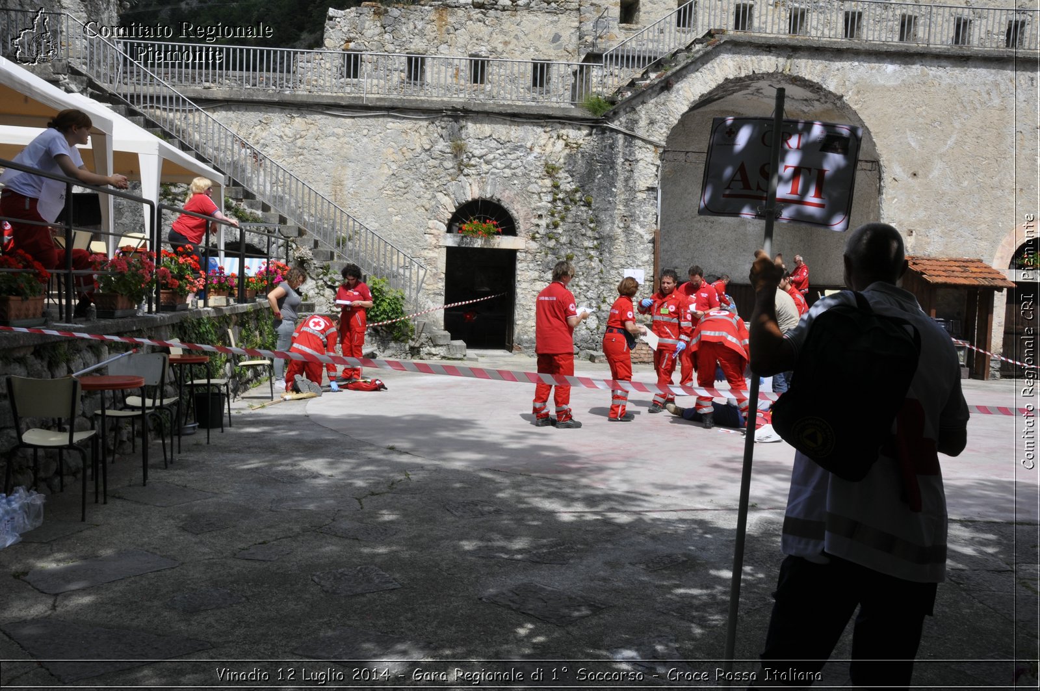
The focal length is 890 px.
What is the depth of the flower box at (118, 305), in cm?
721.1
